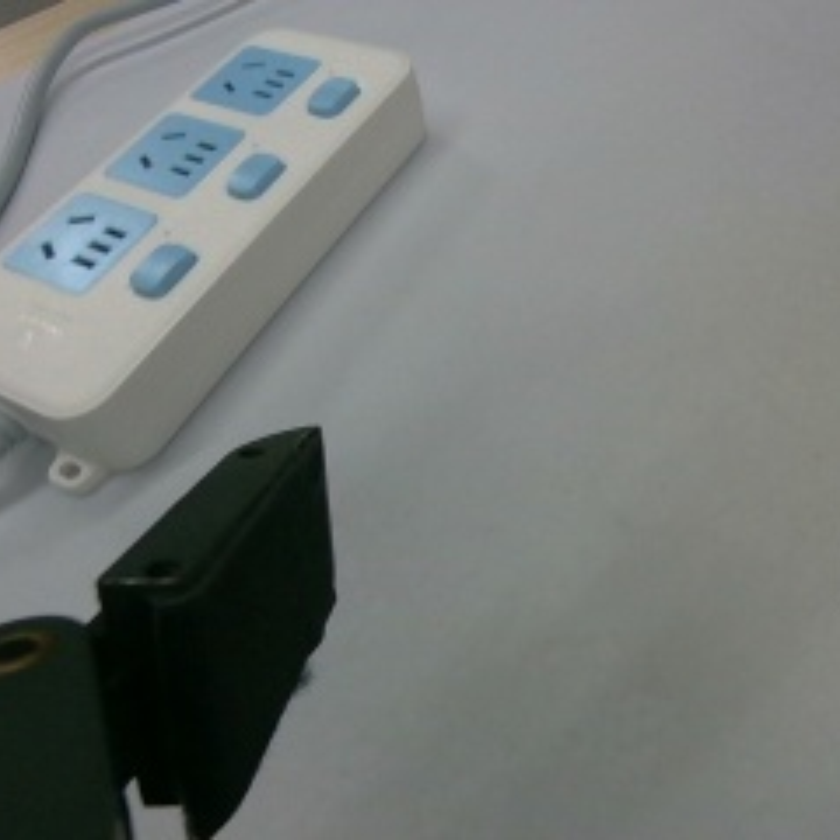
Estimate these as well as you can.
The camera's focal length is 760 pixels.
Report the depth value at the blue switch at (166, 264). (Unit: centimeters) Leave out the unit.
20.9
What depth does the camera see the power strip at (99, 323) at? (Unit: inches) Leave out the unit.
7.9
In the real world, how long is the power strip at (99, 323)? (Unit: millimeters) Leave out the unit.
163
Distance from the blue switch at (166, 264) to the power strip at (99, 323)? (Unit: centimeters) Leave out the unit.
2.4
